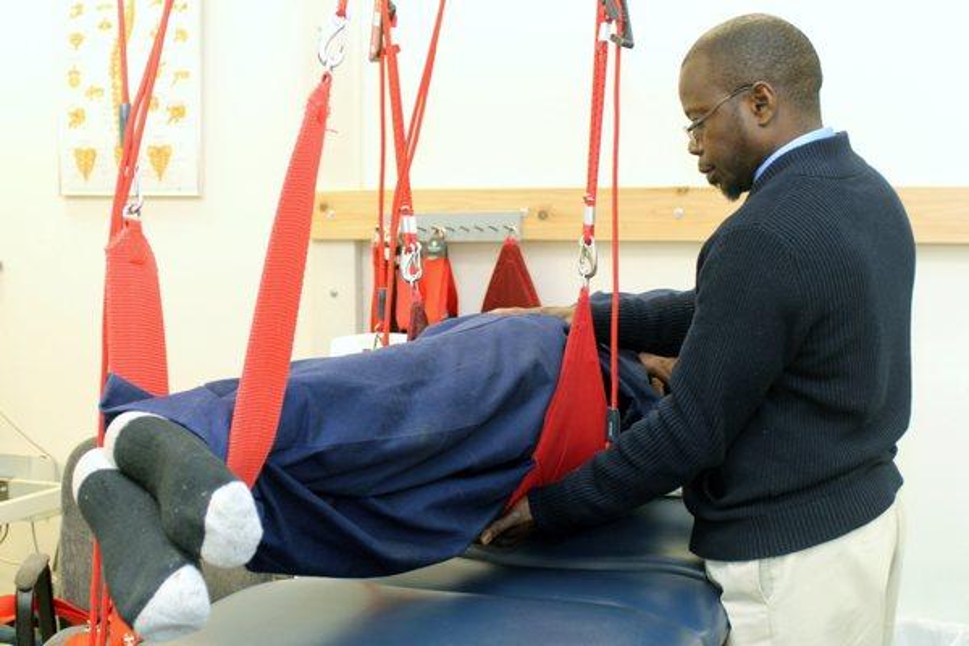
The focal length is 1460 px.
Find the depth of the navy blue sweater. Use metres.

Roughly 2.16 m

Find the depth of the eyeglasses. Use metres.

Roughly 2.39 m

Find the depth of the spot at pixel <809, 215>. Use metres.

Roughly 2.15 m

Find the depth of the metal carabiner @ <333, 44>. Use metres.

Roughly 1.86 m

Find the depth of the red strap @ <280, 299>. Use metres.

Roughly 1.79 m

